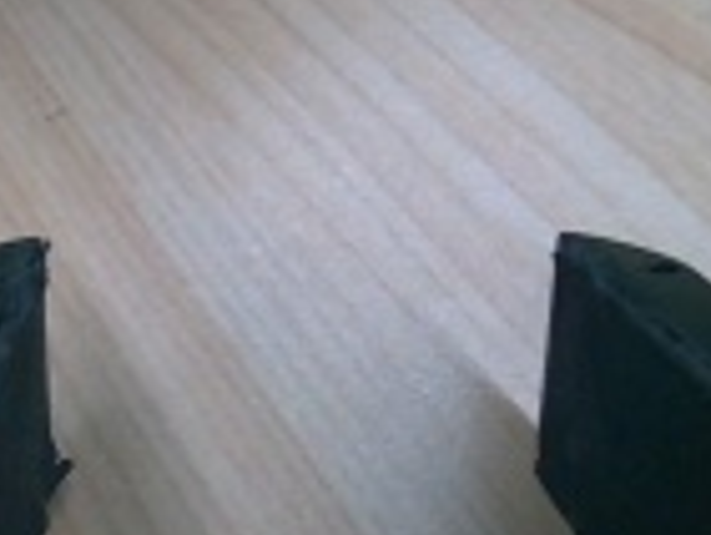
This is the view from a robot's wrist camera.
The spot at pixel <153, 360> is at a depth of 11.2 centimetres.
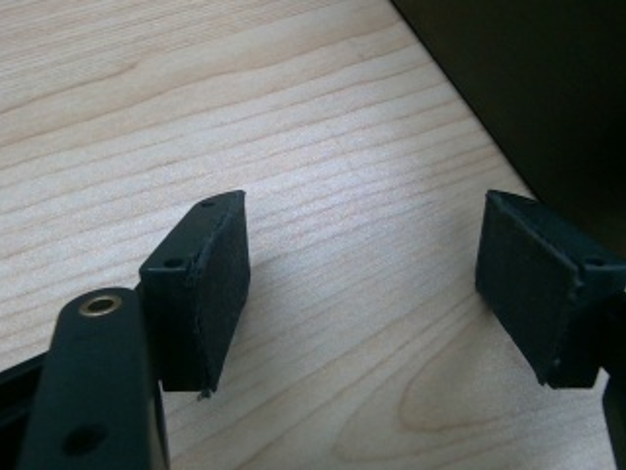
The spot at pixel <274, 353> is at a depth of 9.7 centimetres.
